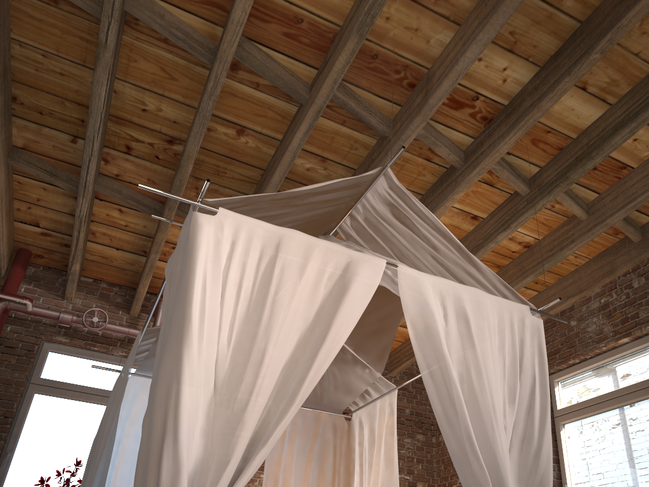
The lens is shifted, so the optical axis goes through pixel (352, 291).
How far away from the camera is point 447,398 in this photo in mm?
2402

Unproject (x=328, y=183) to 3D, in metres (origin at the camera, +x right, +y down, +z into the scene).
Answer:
(-0.11, -0.50, 2.61)

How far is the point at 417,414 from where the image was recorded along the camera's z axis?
21.4ft

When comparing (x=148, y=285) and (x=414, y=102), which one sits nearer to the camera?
(x=414, y=102)

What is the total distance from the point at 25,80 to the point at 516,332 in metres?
3.34

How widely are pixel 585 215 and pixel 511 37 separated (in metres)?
1.66

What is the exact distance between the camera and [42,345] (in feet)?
16.7

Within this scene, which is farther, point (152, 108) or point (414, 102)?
point (152, 108)

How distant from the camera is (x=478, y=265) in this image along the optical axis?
2.91m

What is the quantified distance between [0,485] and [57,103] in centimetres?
305

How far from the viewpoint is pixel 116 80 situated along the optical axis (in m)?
3.49

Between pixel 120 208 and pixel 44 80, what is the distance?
1219mm

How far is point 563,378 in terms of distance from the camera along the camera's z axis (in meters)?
5.08

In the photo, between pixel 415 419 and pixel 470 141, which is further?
pixel 415 419

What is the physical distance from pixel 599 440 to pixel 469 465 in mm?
2743

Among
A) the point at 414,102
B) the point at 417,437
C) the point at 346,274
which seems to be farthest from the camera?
the point at 417,437

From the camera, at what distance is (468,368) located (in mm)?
2524

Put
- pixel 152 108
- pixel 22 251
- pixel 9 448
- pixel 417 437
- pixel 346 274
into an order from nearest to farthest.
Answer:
pixel 346 274, pixel 152 108, pixel 9 448, pixel 22 251, pixel 417 437

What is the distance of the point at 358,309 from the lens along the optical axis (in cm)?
240

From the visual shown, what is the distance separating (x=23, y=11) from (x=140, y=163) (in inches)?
47.3

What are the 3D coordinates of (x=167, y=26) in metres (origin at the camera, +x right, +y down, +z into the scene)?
(-1.02, -1.45, 3.04)

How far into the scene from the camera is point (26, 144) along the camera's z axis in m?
3.97

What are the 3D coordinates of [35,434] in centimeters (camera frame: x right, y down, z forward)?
(-270, 122, 478)
